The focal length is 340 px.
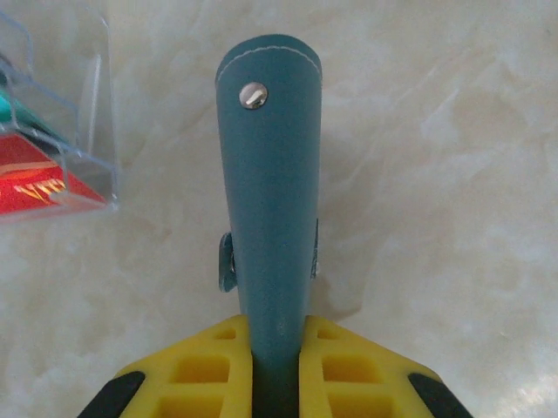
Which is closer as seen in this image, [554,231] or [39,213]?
[554,231]

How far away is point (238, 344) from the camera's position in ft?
0.246

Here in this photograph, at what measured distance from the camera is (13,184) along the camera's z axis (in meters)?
0.162

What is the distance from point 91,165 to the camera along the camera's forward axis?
0.169 metres

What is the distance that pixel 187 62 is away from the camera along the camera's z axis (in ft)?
0.554

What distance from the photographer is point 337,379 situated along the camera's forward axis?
0.072 meters

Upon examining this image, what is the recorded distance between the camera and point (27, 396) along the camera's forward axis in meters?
0.192

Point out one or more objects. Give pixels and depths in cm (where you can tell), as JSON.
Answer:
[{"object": "clear stand", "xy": [79, 131]}, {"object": "card holder", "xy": [272, 192], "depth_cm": 7.6}]

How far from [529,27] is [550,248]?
0.081 meters

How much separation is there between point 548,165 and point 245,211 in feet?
0.377

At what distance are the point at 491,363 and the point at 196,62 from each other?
18.0 cm

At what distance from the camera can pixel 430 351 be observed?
0.131 metres

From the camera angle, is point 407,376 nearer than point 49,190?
Yes

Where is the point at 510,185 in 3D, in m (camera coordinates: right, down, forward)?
(0.087, -0.010, 0.125)

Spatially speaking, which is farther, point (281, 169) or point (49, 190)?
point (49, 190)

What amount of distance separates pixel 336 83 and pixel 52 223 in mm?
169

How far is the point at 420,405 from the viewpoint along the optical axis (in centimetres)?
5.4

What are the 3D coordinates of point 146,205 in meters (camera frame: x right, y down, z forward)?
(-0.064, -0.003, 0.173)
